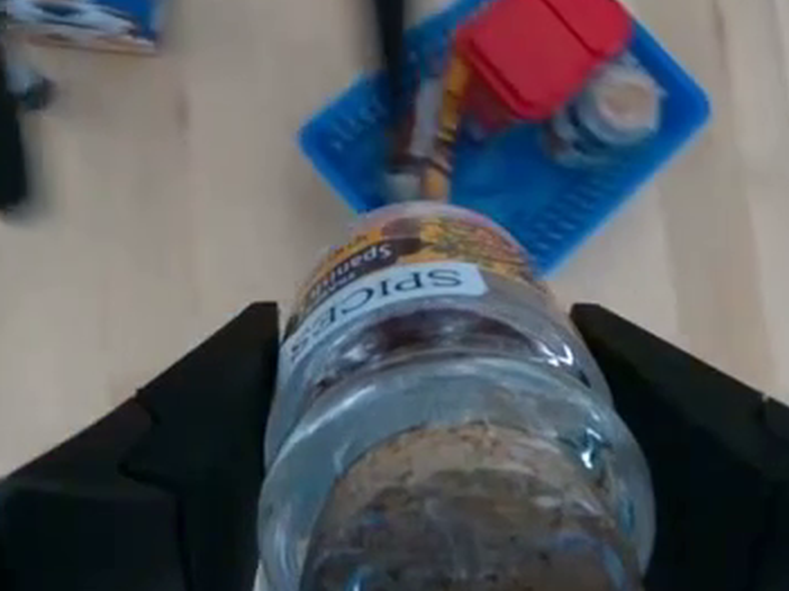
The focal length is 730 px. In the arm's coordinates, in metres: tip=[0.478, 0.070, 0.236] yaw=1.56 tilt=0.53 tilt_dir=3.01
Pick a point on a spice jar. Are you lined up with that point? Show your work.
Spice jar: pixel (446, 412)
Where the gripper would land: (432, 339)
Gap right in the image ≈ -0.006 m
Gap up in the image ≈ -0.007 m
Image right, in the arm's axes = (cos(yaw), sin(yaw)) = (cos(1.56), sin(1.56)) = (0.011, 1.000)
Image up, in the arm's axes = (-sin(yaw), cos(yaw)) = (-1.000, 0.011)
Move = gap right * image right + gap up * image up = -0.006 * (0.011, 1.000) + (-0.007) * (-1.000, 0.011) = (0.007, -0.006) m
Goal = tip + move = (0.478, 0.070) + (0.007, -0.006) = (0.485, 0.064) m
Length of the move = sqrt(0.007^2 + (-0.006)^2) = 0.009 m
Lined up (within 0.02 m)? 0.009 < 0.02, so yes
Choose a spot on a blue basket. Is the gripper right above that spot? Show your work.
Blue basket: pixel (639, 156)
Where the gripper would land: (432, 339)
Gap right in the image ≈ 0.126 m
Gap up in the image ≈ 0.081 m
Image right, in the arm's axes = (cos(yaw), sin(yaw)) = (cos(1.56), sin(1.56)) = (0.011, 1.000)
Image up, in the arm's axes = (-sin(yaw), cos(yaw)) = (-1.000, 0.011)
Move = gap right * image right + gap up * image up = 0.126 * (0.011, 1.000) + 0.081 * (-1.000, 0.011) = (-0.080, 0.127) m
Goal = tip + move = (0.478, 0.070) + (-0.080, 0.127) = (0.398, 0.197) m
Length of the move = sqrt((-0.080)^2 + 0.127^2) = 0.150 m
Lined up (within 0.02 m)? 0.150 >= 0.02, so no
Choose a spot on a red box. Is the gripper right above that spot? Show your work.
Red box: pixel (542, 41)
Where the gripper would land: (432, 339)
Gap right in the image ≈ 0.073 m
Gap up in the image ≈ 0.119 m
Image right, in the arm's axes = (cos(yaw), sin(yaw)) = (cos(1.56), sin(1.56)) = (0.011, 1.000)
Image up, in the arm's axes = (-sin(yaw), cos(yaw)) = (-1.000, 0.011)
Move = gap right * image right + gap up * image up = 0.073 * (0.011, 1.000) + 0.119 * (-1.000, 0.011) = (-0.118, 0.074) m
Goal = tip + move = (0.478, 0.070) + (-0.118, 0.074) = (0.360, 0.144) m
Length of the move = sqrt((-0.118)^2 + 0.074^2) = 0.139 m
Lined up (within 0.02 m)? 0.139 >= 0.02, so no
